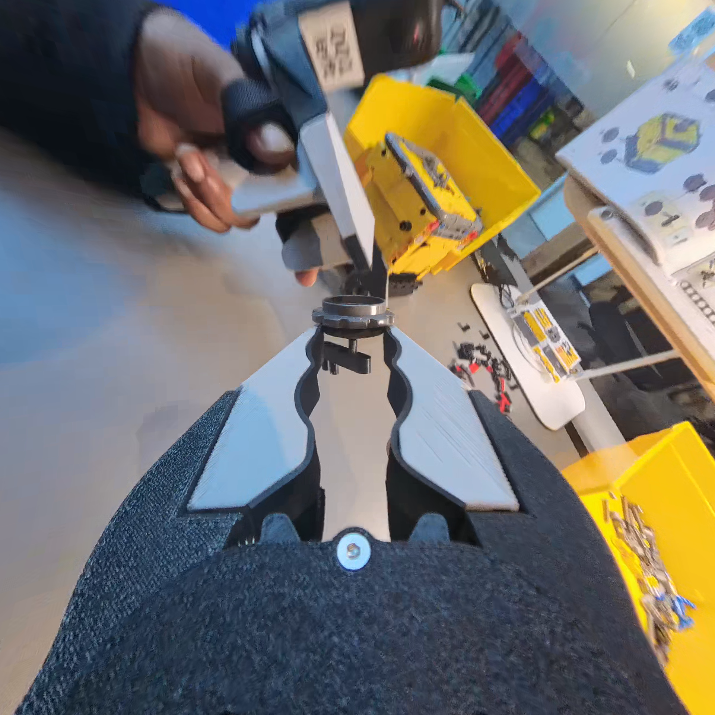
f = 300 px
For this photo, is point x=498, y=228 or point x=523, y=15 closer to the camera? Point x=498, y=228.
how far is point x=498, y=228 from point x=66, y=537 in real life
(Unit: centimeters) Roughly 41.2cm.
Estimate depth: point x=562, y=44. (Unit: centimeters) Roughly 329.4cm.
